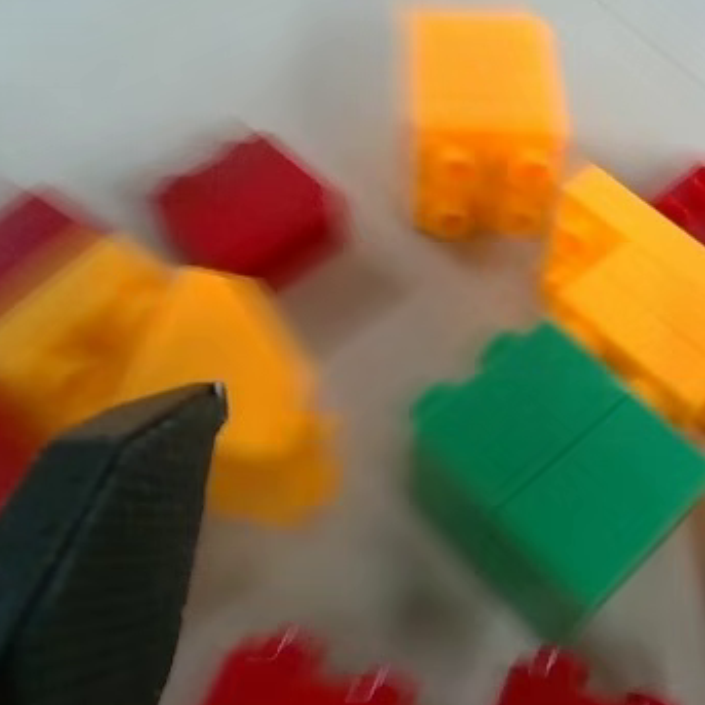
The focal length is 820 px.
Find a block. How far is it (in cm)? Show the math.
Position in the image: (486, 95)
Edges: (483, 8), (492, 228)
Size in the image = √((492 − 483)² + (228 − 8)²) = 220 px
Real size ≈ 4.9 cm
Distance = focal length × real size ÷ size in the image = 820 × 4.9 ÷ 220 = 18.3 cm
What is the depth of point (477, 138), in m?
0.164
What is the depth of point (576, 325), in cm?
14.8
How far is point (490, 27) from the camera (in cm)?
17.9
